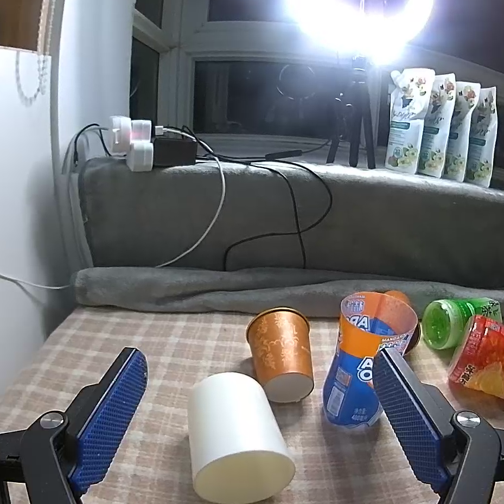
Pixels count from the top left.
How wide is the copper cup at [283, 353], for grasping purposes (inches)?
Best guess: 2.4 in.
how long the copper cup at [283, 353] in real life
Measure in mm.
I'd say 101 mm.
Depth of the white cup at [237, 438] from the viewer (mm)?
Estimated at 200 mm.
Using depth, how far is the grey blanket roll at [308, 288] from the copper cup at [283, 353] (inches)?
~6.5 in
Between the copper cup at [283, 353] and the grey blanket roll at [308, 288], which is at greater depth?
It would be the grey blanket roll.
